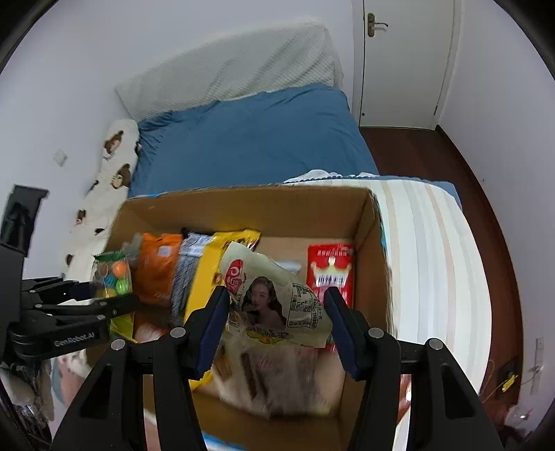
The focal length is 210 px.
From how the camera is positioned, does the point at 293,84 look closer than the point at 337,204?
No

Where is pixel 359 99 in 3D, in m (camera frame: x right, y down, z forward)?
(0.567, -0.920, 1.168)

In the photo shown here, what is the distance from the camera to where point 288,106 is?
3.308 ft

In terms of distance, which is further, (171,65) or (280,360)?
(171,65)

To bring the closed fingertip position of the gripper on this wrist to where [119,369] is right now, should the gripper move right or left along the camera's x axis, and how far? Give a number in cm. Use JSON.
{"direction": "left", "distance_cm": 5.6}

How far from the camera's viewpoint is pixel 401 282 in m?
0.23

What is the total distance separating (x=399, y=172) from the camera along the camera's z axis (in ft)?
3.83

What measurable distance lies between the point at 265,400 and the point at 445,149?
74.39 inches

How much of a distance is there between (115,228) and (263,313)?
256 millimetres

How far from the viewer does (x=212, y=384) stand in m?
0.21

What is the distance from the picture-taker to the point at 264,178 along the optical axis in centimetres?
87.6

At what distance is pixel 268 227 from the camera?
263 mm

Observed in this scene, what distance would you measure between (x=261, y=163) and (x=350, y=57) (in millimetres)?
902

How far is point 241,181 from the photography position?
88.3cm

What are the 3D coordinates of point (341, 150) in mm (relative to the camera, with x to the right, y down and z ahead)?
(293, -374, 869)

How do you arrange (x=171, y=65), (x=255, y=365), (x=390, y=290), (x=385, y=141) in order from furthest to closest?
1. (x=385, y=141)
2. (x=171, y=65)
3. (x=255, y=365)
4. (x=390, y=290)

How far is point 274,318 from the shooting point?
10.2 centimetres

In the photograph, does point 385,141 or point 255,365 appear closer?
point 255,365

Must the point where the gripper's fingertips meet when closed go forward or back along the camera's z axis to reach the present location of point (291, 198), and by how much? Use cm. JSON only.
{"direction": "forward", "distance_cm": 7.7}

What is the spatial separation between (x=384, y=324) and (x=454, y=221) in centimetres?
23.5

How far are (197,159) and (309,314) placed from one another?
103.8cm

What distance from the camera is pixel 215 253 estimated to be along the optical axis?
0.851ft

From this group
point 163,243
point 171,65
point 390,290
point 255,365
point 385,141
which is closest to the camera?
point 390,290

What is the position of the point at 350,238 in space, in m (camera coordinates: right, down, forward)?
(0.094, 0.005, 0.259)

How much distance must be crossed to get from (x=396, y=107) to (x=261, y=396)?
1.71m

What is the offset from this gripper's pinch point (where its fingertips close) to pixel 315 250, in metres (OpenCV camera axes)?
(0.048, -0.017, 0.131)

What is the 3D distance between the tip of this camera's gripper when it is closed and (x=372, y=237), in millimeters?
106
